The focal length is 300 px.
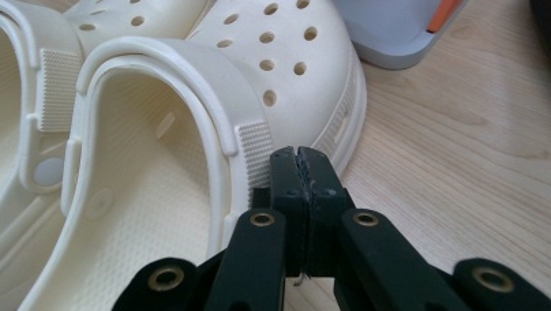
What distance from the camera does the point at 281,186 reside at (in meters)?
0.08

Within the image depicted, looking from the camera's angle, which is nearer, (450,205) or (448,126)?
(450,205)

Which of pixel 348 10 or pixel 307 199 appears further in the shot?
pixel 348 10

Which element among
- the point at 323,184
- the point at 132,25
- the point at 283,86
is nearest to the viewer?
the point at 323,184

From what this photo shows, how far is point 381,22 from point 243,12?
111 mm

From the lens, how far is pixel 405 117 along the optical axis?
0.605ft

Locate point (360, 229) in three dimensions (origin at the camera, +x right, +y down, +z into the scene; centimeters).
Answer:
(1.9, 1.7, 6.8)

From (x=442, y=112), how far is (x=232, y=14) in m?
0.14

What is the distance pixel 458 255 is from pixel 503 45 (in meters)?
0.14

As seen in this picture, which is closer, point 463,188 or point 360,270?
point 360,270

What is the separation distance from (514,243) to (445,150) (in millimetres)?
56

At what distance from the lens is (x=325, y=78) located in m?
0.13

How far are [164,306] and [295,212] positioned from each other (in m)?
0.04

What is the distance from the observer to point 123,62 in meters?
0.09

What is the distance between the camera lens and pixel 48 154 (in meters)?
0.13

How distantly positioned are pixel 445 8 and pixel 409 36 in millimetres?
24

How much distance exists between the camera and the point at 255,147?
3.64 inches

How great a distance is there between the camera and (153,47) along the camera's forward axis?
3.44 inches

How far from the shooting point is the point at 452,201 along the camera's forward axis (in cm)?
15.8

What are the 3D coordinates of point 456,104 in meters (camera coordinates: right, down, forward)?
(0.111, -0.031, 0.183)

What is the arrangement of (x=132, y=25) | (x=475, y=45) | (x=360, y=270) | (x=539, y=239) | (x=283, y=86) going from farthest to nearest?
1. (x=475, y=45)
2. (x=132, y=25)
3. (x=539, y=239)
4. (x=283, y=86)
5. (x=360, y=270)

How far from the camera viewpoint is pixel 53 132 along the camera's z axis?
117 millimetres

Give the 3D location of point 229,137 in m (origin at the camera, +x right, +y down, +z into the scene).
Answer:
(-0.013, -0.005, 0.086)
